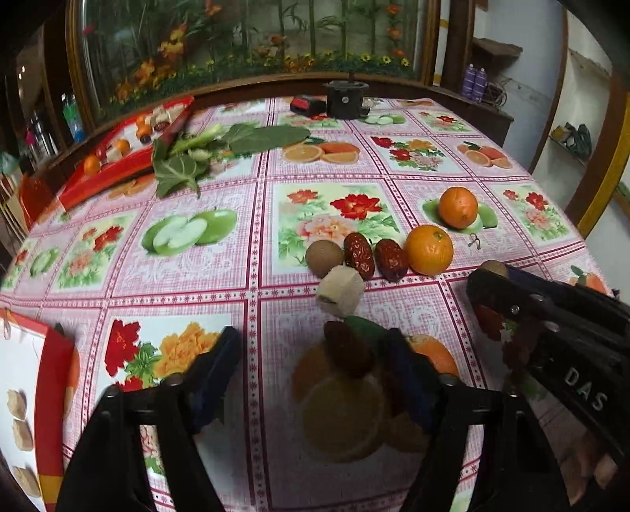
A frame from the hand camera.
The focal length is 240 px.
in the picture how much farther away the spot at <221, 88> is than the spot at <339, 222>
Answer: 61.1 centimetres.
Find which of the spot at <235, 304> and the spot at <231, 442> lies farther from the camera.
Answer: The spot at <235, 304>.
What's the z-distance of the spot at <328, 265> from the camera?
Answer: 13.2 centimetres.
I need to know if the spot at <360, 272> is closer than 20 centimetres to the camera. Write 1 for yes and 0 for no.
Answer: 1
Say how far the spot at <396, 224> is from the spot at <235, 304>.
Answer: 13.0 centimetres.
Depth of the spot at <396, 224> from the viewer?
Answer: 17.8 centimetres.
